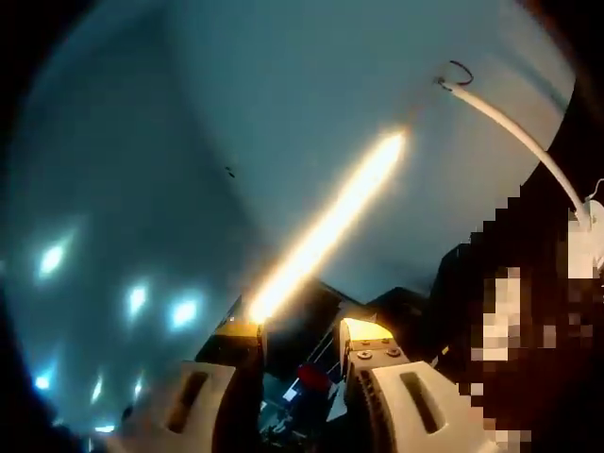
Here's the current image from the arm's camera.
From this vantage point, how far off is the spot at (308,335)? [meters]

0.775

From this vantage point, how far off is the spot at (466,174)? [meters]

0.476

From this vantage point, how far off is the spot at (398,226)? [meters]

0.916

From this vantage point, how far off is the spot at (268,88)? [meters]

0.669

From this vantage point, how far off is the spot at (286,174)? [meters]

1.121

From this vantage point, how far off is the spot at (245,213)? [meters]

2.117

